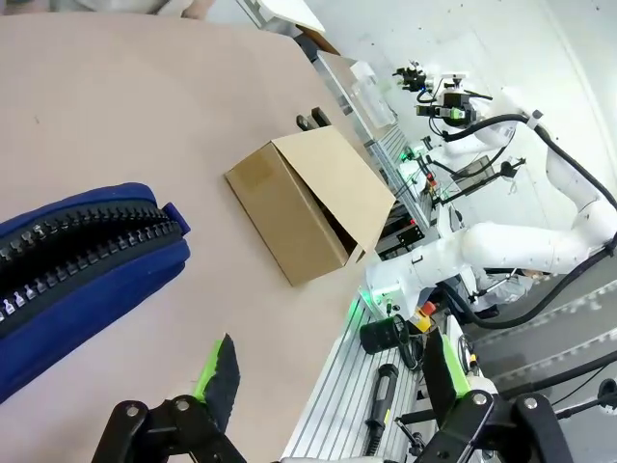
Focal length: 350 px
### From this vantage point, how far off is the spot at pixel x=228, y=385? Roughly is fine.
5 in.

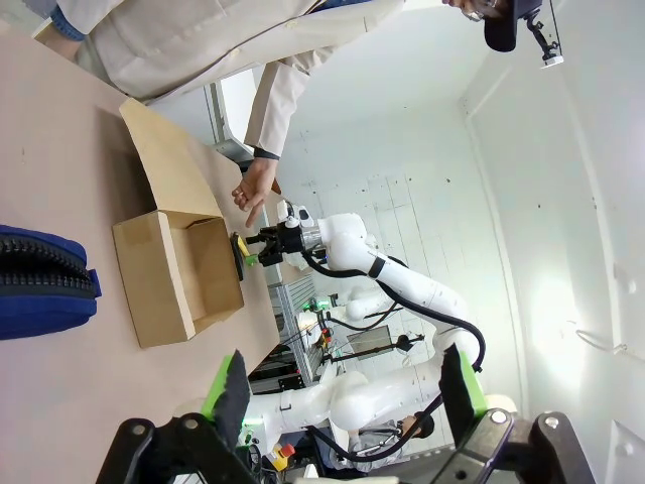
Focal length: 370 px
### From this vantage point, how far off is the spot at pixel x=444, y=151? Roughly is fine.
131 in.

